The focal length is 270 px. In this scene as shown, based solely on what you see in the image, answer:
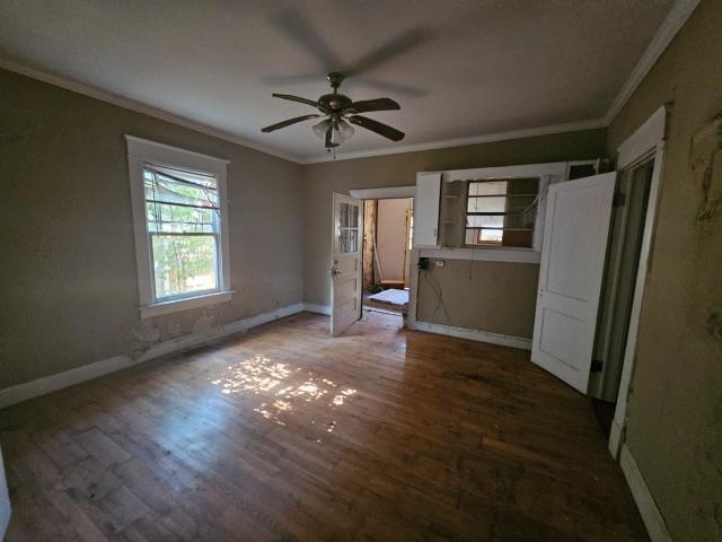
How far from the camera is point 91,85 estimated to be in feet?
7.86

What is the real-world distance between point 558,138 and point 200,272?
4593 mm

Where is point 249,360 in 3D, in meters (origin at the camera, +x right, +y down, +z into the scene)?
(-1.24, 1.00, 3.06)

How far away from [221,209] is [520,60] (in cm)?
347

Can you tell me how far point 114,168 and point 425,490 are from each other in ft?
12.1

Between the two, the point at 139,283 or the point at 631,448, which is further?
the point at 139,283

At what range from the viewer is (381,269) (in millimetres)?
7082

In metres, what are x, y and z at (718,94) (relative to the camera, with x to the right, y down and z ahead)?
(1.51, -0.75, 1.16)

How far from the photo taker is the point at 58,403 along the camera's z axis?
7.35 ft

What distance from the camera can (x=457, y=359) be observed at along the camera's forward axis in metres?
3.18

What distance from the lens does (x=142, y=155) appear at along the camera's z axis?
2801 mm

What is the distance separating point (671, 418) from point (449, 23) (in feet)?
7.71

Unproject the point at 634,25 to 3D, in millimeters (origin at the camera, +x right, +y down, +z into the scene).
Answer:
(1589, -1425, 1593)

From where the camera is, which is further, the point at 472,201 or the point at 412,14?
the point at 472,201

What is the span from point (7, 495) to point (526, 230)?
4615mm

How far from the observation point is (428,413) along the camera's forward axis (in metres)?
2.21

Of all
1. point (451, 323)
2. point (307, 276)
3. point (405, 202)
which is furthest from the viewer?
point (405, 202)

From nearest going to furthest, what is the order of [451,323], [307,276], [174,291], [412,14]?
[412,14]
[174,291]
[451,323]
[307,276]

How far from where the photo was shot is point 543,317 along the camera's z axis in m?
2.99

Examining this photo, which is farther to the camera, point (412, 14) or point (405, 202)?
point (405, 202)

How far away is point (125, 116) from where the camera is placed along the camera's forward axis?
270 centimetres

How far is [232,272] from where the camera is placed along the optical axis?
3869 mm

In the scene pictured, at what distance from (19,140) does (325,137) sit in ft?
7.80
